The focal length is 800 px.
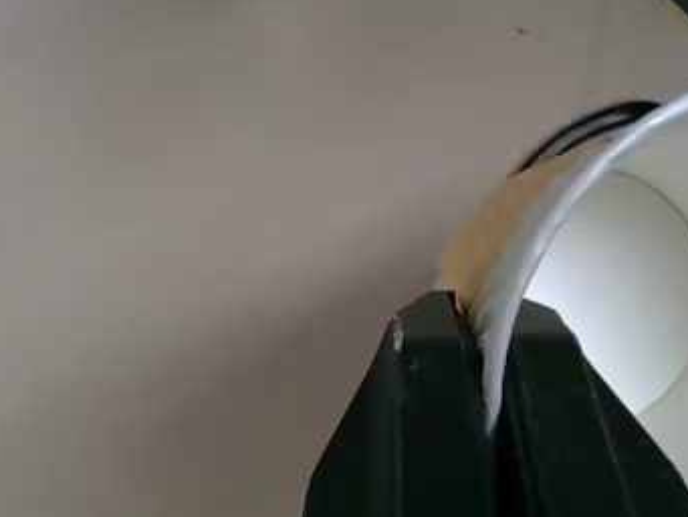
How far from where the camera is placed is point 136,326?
1.118ft

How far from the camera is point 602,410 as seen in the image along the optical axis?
0.067 metres

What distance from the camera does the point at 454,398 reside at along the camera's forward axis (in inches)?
2.63

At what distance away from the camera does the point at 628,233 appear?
0.149 meters

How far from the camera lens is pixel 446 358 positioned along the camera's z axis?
0.233 feet

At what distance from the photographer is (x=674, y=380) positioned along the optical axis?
15.6 cm

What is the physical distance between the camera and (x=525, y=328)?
0.247ft
